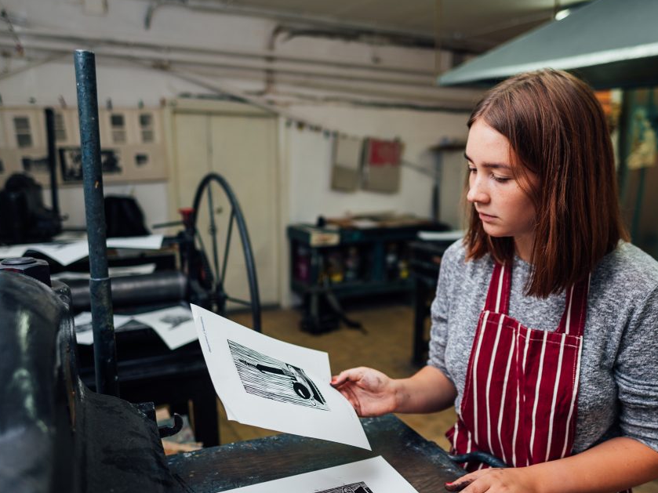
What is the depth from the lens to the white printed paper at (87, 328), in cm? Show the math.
Edges: (74, 317), (128, 322)
Real size parallel to the image plane ≈ 16.8 cm
Apparent size = √((128 - 74)² + (322 - 317)²) = 54 px
Focal length ≈ 550 px
Distance = focal length × real size / apparent size = 550 × 16.8 / 54 = 171.1 cm
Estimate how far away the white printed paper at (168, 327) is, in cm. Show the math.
Edges: (134, 320), (188, 308)
Real size parallel to the image plane ≈ 17.9 cm
Apparent size = √((188 - 134)² + (320 - 308)²) = 55 px
Distance = focal length × real size / apparent size = 550 × 17.9 / 55 = 179.0 cm
